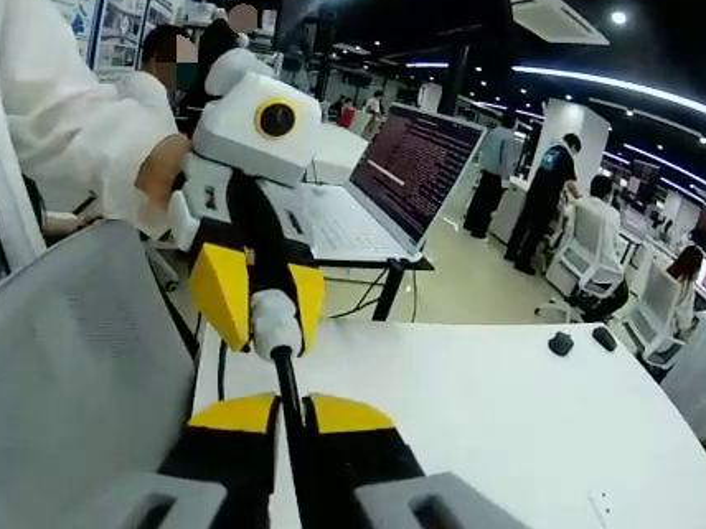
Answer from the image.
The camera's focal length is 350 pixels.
[request] Of the two, the point at (x=205, y=239) and the point at (x=216, y=84), which one is farther back?
[a] the point at (x=216, y=84)
[b] the point at (x=205, y=239)
[reply] [a] the point at (x=216, y=84)
[request] camera distance: the point at (x=103, y=470) less than the point at (x=307, y=337)?
[a] Yes
[b] No
[reply] [b] No
[request] Estimate the true distance between the point at (x=103, y=470) and the point at (x=40, y=48).
[a] 80.7 cm
[b] 165.7 cm
[c] 39.3 cm
[d] 19.2 cm
[reply] [c] 39.3 cm
[request] What's the range from the camera to the point at (x=40, y=48)?
[a] 35.6 cm
[b] 17.0 cm
[reply] [b] 17.0 cm
